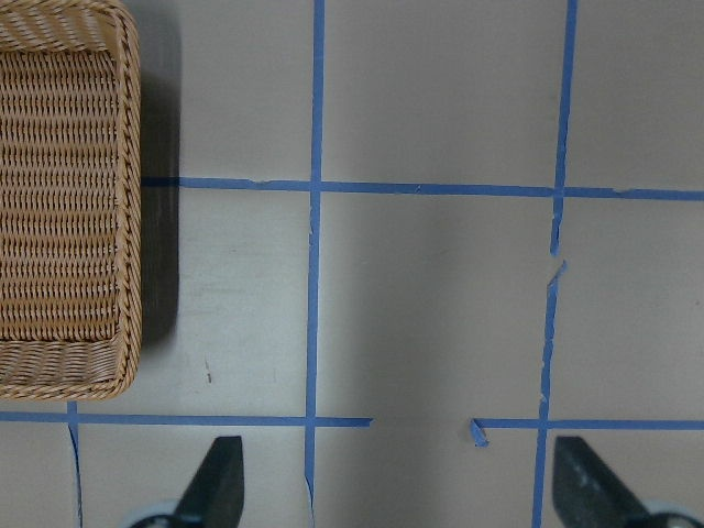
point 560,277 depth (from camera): 51.1 cm
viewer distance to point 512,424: 52.5 cm
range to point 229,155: 49.0 cm
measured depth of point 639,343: 52.1 cm
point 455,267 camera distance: 50.7 cm
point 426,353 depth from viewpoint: 51.5 cm
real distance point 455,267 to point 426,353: 9.2 cm
